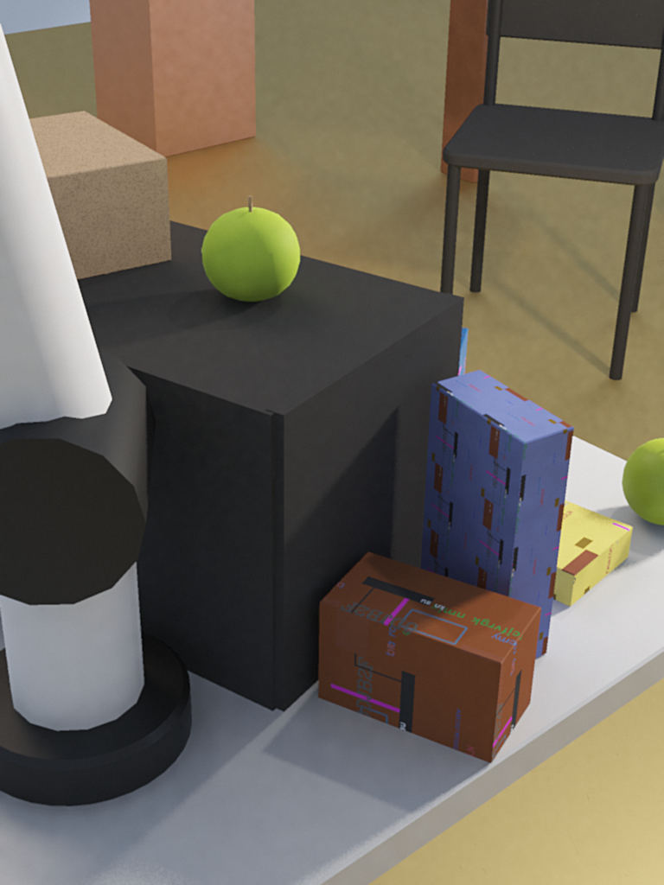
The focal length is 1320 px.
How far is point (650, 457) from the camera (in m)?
0.99
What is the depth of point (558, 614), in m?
0.92
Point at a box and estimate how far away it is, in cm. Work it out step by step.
Position in the image: (428, 654)
Edges: (319, 621), (531, 690)
Span in the image = sqrt((531 - 319)^2 + (690 - 621)^2) = 223 px
True span: about 13.9 cm
Distance = focal length * true span / span in the image = 1320 * 13.9 / 223 = 82.3 cm
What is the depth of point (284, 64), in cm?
524.0
